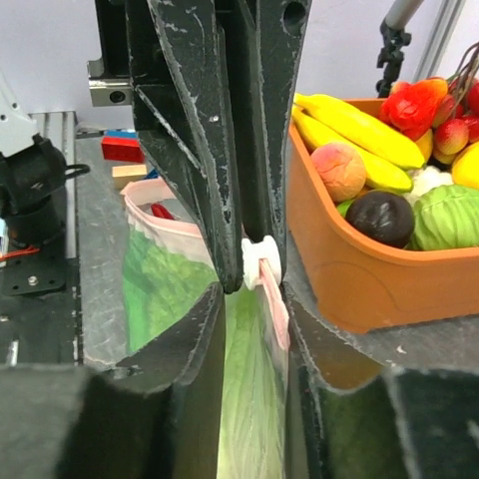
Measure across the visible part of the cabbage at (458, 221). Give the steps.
True size ≈ 6.3 cm
Edge pixels: (455, 184), (461, 247)
Size in pixels = √((461 − 455)² + (247 − 184)²) = 63 px
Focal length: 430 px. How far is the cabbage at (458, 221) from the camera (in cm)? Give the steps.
Distance = focal length × true size ÷ size in pixels = 430 × 6.3 ÷ 63 = 43.0 cm
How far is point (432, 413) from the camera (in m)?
0.032
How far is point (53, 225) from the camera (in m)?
0.548
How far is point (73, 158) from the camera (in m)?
0.693
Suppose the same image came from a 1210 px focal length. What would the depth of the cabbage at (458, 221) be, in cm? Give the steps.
Distance = focal length × true size ÷ size in pixels = 1210 × 6.3 ÷ 63 = 121.0 cm
